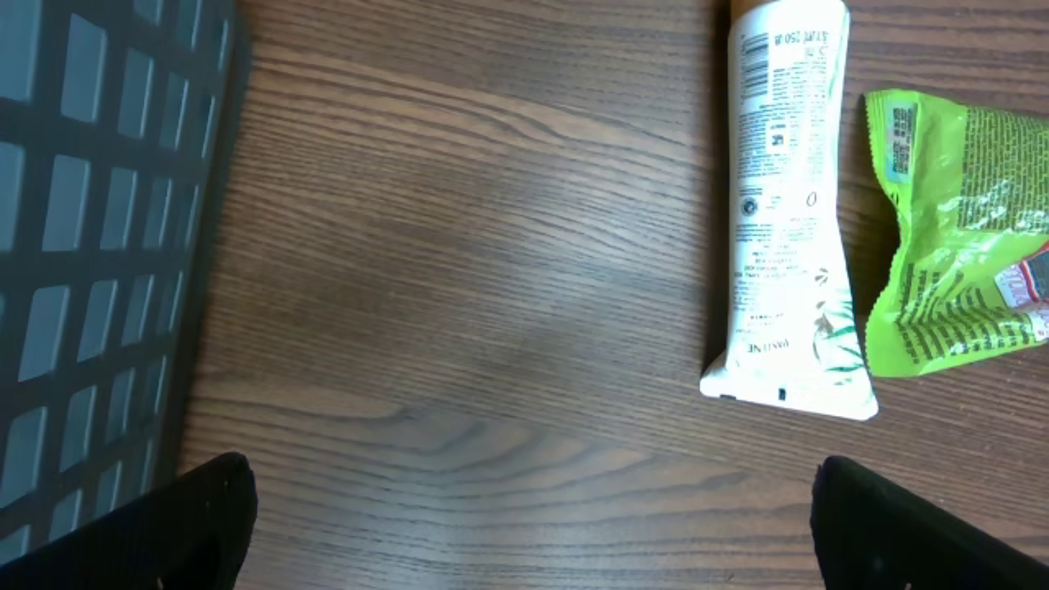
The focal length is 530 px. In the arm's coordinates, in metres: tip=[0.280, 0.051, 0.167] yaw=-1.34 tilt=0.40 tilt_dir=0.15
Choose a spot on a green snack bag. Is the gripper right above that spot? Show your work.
Green snack bag: pixel (959, 312)
Going straight down, the gripper lands at: (514, 342)
Gap right in the image ≈ 0.216 m
Gap up in the image ≈ 0.019 m
Image right, in the arm's axes = (cos(yaw), sin(yaw)) = (cos(-1.34), sin(-1.34)) = (0.229, -0.973)
Image up, in the arm's axes = (-sin(yaw), cos(yaw)) = (0.973, 0.229)
Move = gap right * image right + gap up * image up = 0.216 * (0.229, -0.973) + 0.019 * (0.973, 0.229) = (0.068, -0.206) m
New position = tip + move = (0.280, 0.051) + (0.068, -0.206) = (0.348, -0.155) m
Distance to move = sqrt(0.068^2 + (-0.206)^2) = 0.217 m
Lined up (within 0.02 m)? 0.217 >= 0.02, so no
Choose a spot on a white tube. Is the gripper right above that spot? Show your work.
White tube: pixel (789, 366)
Going straight down, the gripper lands at: (514, 342)
Gap right in the image ≈ 0.124 m
Gap up in the image ≈ -0.005 m
Image right, in the arm's axes = (cos(yaw), sin(yaw)) = (cos(-1.34), sin(-1.34)) = (0.229, -0.973)
Image up, in the arm's axes = (-sin(yaw), cos(yaw)) = (0.973, 0.229)
Move = gap right * image right + gap up * image up = 0.124 * (0.229, -0.973) + (-0.005) * (0.973, 0.229) = (0.024, -0.122) m
New position = tip + move = (0.280, 0.051) + (0.024, -0.122) = (0.304, -0.071) m
Distance to move = sqrt(0.024^2 + (-0.122)^2) = 0.124 m
Lined up (within 0.02 m)? 0.124 >= 0.02, so no
